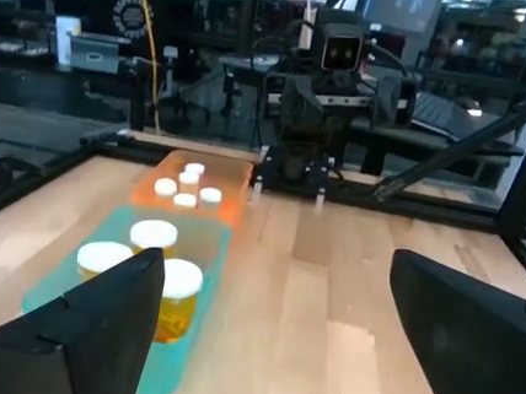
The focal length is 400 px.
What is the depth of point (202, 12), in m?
2.96
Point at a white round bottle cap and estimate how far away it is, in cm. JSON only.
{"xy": [183, 280], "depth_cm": 33.2}
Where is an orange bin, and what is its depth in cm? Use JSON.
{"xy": [227, 171], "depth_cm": 60.6}
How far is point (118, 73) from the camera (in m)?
1.89
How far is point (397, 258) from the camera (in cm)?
10.3
